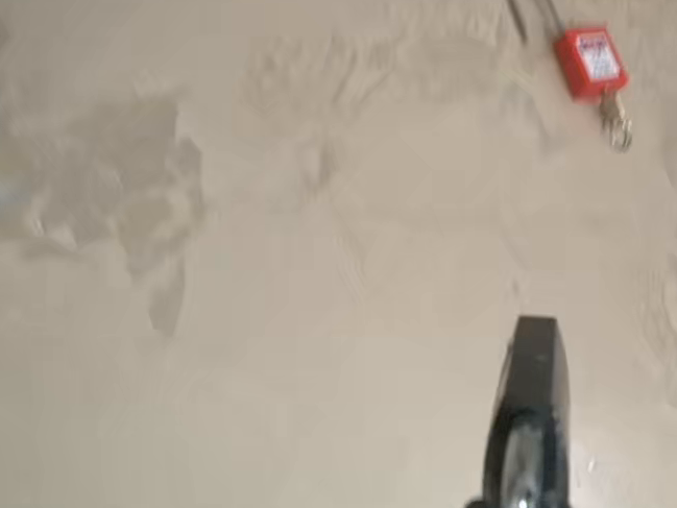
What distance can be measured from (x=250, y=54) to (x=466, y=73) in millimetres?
134

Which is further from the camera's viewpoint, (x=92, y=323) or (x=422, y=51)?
(x=422, y=51)

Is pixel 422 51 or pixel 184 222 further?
pixel 422 51

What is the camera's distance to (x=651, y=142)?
0.470 m

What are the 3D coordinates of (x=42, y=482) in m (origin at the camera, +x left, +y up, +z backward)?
(0.110, -0.081, -0.338)

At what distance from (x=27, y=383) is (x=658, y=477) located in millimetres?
321

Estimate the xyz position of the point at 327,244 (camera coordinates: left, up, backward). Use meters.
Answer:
(0.003, 0.007, -0.392)

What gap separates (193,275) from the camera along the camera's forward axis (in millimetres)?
373

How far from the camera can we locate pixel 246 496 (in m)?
0.351

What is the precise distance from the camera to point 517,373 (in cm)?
11.3

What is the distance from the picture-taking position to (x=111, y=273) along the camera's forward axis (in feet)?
1.199

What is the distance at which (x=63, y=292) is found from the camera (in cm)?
35.9

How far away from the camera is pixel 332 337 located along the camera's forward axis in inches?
14.94

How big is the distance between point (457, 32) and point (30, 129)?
243 millimetres

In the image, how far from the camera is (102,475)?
343mm

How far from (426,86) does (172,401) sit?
0.214m

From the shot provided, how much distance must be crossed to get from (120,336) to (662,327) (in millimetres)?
306

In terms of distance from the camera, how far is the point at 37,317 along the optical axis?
35.4cm

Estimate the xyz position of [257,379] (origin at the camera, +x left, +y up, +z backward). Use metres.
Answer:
(0.033, -0.052, -0.366)

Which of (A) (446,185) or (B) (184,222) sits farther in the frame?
(A) (446,185)

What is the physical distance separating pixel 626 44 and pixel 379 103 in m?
0.215
